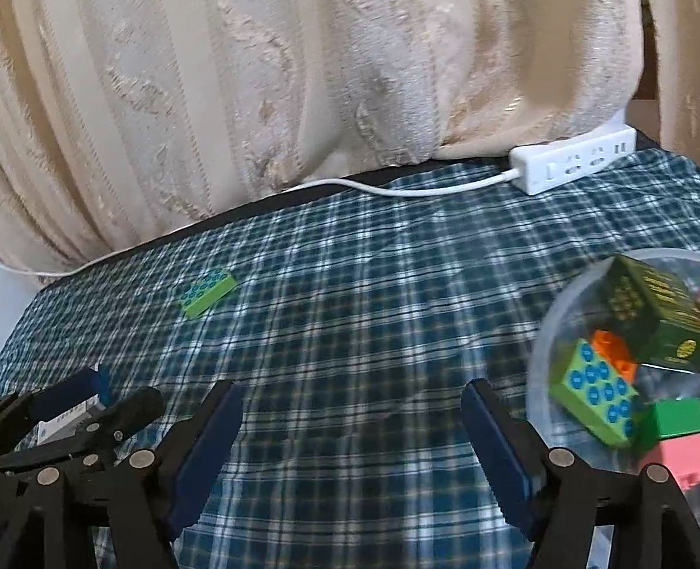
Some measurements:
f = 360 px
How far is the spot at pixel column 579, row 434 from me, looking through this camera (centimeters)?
15.7 centimeters
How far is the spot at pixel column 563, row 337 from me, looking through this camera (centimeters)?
17.6 centimeters
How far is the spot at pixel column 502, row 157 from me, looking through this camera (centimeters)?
38.9 centimeters
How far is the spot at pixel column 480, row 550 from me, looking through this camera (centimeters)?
13.2 centimeters
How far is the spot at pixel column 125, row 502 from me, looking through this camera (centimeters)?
5.4 centimeters
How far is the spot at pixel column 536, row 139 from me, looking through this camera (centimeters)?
31.0 centimeters
